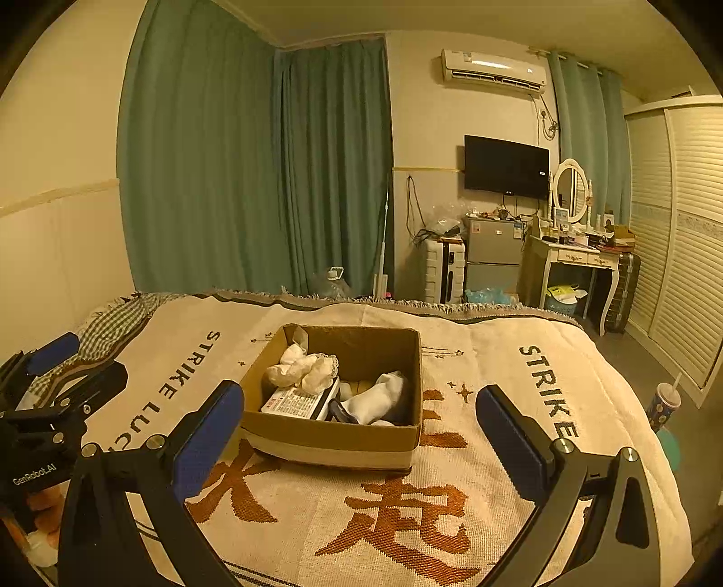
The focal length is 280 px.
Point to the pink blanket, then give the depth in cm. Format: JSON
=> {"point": null, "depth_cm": null}
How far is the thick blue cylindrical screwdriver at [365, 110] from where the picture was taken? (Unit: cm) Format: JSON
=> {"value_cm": null}
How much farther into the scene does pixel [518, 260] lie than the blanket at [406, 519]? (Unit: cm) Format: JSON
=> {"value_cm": 148.9}
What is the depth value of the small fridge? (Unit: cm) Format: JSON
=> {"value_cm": 171.4}
